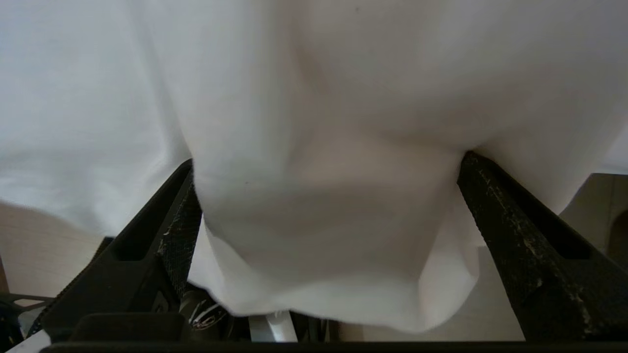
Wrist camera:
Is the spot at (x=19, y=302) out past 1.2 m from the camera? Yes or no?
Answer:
no
